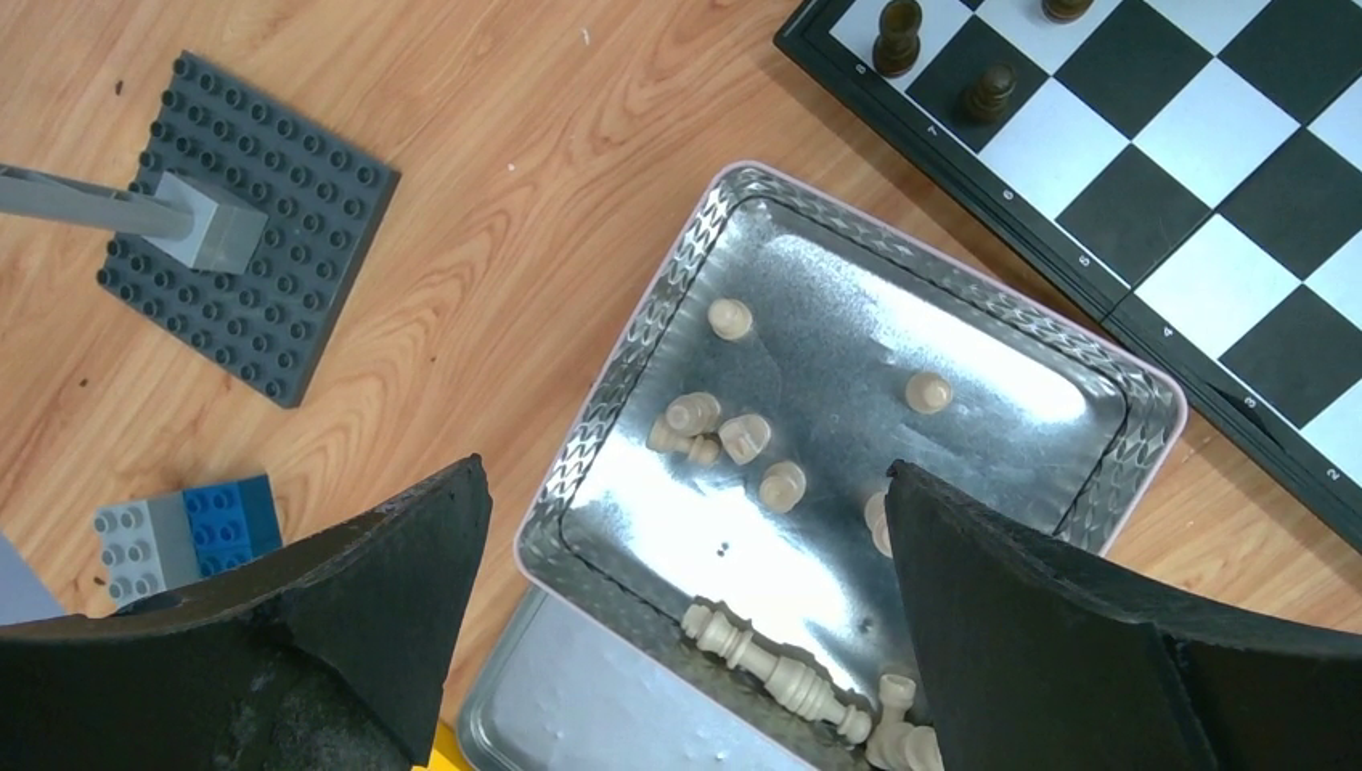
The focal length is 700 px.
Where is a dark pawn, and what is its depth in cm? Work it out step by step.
Position in the image: (990, 92)
Edge pixels: (970, 116), (1014, 72)
Apparent span = sqrt((1014 - 970)**2 + (116 - 72)**2) = 62 px
True span ~ 2.1 cm
Distance = focal length * true span / apparent span = 700 * 2.1 / 62 = 23.7 cm
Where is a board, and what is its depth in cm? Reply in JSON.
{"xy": [1160, 172], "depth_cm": 23.6}
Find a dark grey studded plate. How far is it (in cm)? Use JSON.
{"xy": [252, 317], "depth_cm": 33.5}
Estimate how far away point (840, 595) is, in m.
0.28
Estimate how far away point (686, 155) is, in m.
0.29
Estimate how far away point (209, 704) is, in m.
0.06
